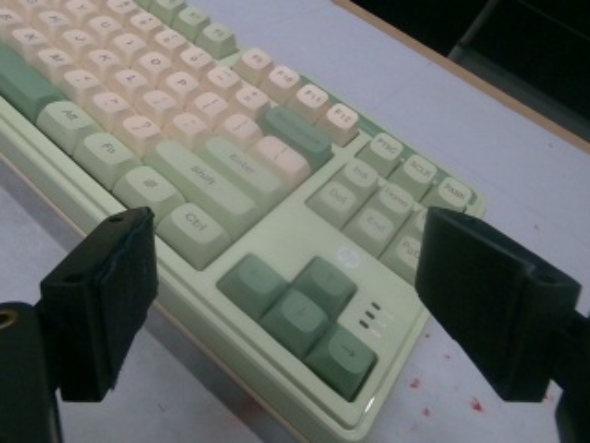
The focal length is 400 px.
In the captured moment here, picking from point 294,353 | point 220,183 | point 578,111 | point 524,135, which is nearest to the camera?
point 294,353

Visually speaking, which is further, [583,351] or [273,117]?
[273,117]

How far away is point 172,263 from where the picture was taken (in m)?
0.136

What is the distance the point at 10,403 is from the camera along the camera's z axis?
0.047 m

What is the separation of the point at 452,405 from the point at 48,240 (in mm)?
173

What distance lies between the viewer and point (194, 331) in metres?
0.136

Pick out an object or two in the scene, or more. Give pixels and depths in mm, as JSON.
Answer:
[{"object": "keyboard", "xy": [142, 102], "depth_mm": 172}]

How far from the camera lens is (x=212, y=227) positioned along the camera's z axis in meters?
0.142

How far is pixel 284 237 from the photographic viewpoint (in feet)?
0.521

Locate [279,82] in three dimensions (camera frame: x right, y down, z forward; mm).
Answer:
(-9, -72, 208)

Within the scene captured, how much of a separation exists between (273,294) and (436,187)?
4.10 inches

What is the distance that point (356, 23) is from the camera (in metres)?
0.411

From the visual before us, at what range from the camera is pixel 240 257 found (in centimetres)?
14.7

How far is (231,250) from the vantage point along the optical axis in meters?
0.147

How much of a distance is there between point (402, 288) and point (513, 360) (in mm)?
89

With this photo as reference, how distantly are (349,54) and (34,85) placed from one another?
10.58 inches

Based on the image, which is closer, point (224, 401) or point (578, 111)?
point (224, 401)

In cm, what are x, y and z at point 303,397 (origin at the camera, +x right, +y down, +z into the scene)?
(0.2, 5.5, 12.5)
